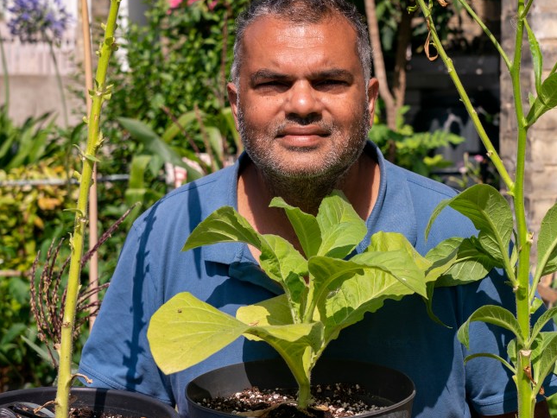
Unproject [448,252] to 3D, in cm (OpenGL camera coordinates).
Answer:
(25, -6, -130)

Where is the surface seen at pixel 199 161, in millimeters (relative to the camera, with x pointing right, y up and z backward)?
(-320, 195, -3710)

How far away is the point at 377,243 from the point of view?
4.35 ft

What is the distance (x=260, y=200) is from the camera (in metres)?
1.90

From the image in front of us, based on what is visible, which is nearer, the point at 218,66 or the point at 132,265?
the point at 132,265

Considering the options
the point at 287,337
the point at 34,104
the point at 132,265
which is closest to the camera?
the point at 287,337

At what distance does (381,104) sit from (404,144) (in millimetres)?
827

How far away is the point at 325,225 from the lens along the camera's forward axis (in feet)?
4.31

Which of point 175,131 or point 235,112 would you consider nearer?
point 235,112

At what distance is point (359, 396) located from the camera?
4.43 feet

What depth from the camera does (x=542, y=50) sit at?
11.1ft

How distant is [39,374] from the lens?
11.7 feet

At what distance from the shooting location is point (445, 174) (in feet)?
15.4

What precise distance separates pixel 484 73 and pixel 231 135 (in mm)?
2003

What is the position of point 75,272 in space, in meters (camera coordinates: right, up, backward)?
(-0.28, -0.09, -1.26)

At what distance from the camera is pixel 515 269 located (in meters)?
1.33

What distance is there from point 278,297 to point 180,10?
13.7 ft

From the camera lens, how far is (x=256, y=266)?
1.67 metres

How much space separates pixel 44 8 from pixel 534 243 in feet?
10.0

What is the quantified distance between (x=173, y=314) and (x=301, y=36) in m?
0.64

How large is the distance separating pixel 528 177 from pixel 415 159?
2.50 ft

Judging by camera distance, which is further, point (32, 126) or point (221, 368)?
point (32, 126)

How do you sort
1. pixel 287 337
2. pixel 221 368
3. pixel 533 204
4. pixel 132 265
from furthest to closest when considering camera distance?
pixel 533 204, pixel 132 265, pixel 221 368, pixel 287 337
